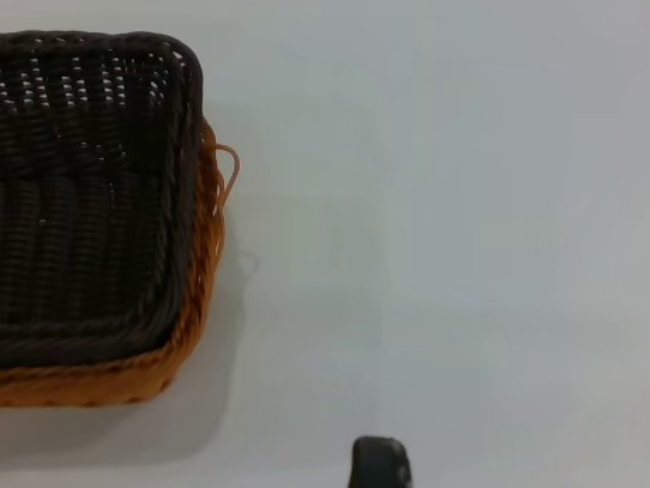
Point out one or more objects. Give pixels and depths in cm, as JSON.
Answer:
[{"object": "black basket", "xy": [3, 199], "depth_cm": 55.1}, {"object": "brown basket", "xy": [59, 382], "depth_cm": 40.7}]

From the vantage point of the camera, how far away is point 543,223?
22.14 inches

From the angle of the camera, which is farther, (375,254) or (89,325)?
(375,254)

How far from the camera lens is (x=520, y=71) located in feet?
2.093

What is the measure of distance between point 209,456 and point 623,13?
46.1 centimetres

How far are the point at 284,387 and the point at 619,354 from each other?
19.8 centimetres

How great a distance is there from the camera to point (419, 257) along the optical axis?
546 millimetres

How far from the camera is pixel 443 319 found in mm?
522

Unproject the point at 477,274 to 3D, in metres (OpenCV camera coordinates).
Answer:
(0.095, 0.019, 0.539)

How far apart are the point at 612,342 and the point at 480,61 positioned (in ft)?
0.780

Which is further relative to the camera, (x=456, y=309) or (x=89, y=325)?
(x=456, y=309)

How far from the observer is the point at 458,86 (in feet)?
2.062

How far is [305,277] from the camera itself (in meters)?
0.537

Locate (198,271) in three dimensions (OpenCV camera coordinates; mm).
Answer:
(-64, 14, 433)

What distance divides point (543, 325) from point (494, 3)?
0.283 metres

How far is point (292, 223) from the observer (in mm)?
559

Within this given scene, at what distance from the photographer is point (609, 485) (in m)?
0.469
